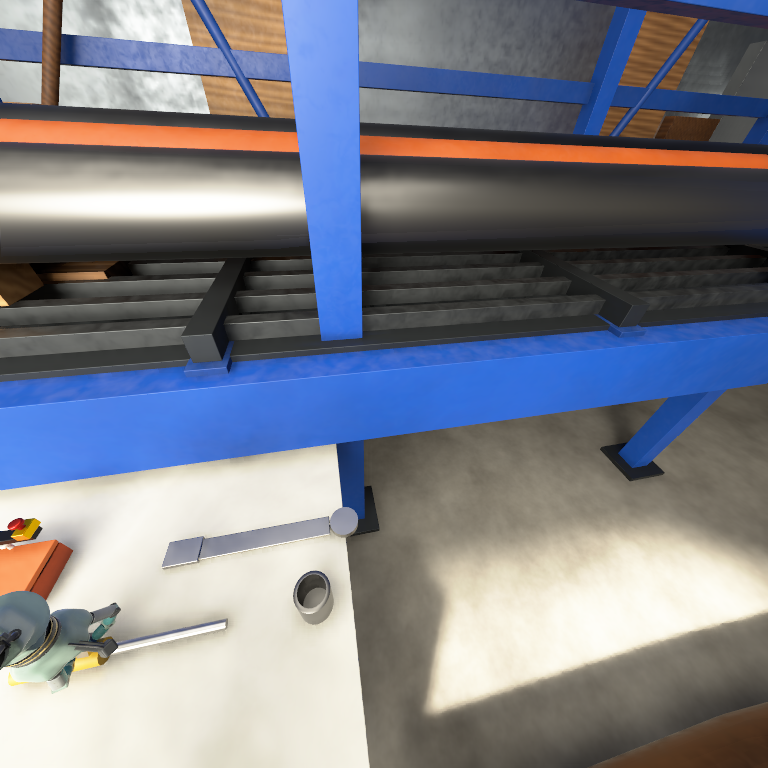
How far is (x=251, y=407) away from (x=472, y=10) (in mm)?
3699

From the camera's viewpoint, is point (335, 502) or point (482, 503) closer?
point (335, 502)

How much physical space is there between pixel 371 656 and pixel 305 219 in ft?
5.33

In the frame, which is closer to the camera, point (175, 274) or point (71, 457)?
point (71, 457)

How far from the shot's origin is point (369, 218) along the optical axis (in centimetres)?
79.8

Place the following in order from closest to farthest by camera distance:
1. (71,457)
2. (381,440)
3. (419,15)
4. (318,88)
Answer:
(318,88) → (71,457) → (381,440) → (419,15)

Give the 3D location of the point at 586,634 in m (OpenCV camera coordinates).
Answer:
(0.891, 1.102, 1.291)

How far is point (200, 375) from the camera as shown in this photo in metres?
0.74

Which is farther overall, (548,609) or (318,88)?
(548,609)

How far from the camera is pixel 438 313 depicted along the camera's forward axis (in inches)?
35.92

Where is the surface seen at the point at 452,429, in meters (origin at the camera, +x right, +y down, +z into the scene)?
(0.507, 0.337, 2.171)

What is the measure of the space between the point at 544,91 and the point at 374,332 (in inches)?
88.47

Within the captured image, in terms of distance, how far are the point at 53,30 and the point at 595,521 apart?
359.7 cm

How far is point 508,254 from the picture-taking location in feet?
4.57

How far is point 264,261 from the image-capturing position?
1.20 metres

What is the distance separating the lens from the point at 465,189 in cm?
81.8

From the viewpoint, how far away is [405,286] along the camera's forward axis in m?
1.04

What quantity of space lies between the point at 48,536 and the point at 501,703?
5.243 feet

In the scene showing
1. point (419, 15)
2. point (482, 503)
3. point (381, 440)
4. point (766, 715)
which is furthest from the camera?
point (419, 15)

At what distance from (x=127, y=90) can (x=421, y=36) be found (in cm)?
241.2

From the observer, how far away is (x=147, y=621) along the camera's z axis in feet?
2.09

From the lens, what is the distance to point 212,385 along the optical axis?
0.72 metres

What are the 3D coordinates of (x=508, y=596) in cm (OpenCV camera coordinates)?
(58.9, 100.5, 138.8)
